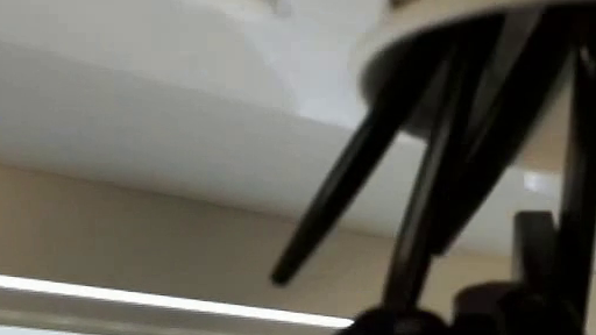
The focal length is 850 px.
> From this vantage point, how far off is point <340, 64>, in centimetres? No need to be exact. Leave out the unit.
47
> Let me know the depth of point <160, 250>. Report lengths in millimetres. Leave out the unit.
953
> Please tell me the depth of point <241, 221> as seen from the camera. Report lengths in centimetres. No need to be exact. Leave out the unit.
98
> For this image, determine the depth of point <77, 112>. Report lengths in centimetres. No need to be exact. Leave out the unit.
67
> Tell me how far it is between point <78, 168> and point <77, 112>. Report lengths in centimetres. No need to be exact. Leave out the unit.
22
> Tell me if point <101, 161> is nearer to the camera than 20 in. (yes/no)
No
